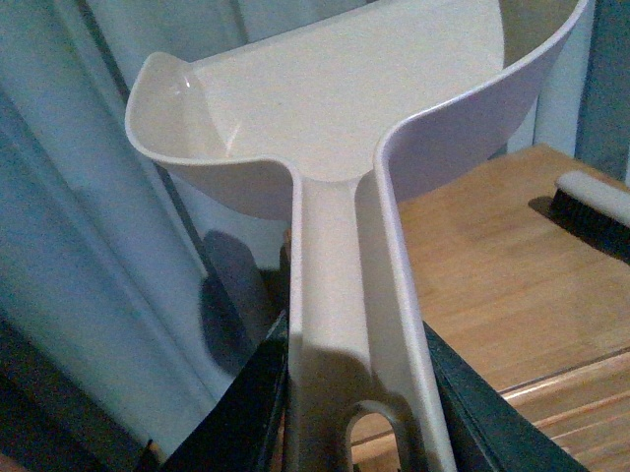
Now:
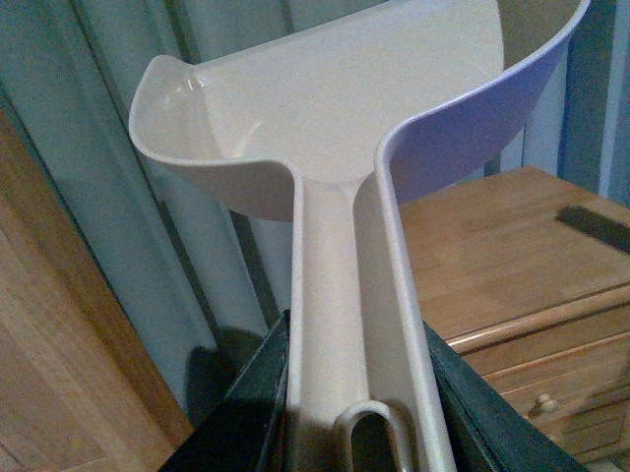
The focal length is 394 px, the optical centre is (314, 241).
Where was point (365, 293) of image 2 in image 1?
moved
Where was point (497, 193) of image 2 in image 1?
[502, 183]
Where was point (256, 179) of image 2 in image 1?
moved
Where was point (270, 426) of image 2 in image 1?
on the gripper
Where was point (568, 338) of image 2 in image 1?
[598, 393]
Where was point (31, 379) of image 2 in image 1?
out of view
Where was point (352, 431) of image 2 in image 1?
moved
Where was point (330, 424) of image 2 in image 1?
moved
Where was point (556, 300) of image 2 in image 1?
[587, 354]
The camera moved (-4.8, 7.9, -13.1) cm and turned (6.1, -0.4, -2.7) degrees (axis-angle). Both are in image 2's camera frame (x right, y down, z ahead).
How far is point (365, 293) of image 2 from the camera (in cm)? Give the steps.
Match in image 1: it moved, so can't triangulate
Depth ≈ 10.0 cm
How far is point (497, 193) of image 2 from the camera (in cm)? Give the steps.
Match in image 1: (502, 183)
Lens distortion: small
With the camera's turn undone = (502, 183) rotated by (-6.1, 0.4, 2.7) degrees = (505, 234)
Parallax in y = 234 - 193 = 41 px
Pixels from centre = 234 - 241 = -7 px
Depth = (focal length · move down - pixels from centre · move ahead) / parallax = (394 · 7.9 - (-7) · (-13.1)) / 41 = (3112.6 - 91.7) / 41 = 3020.9 / 41 = 73.7 cm
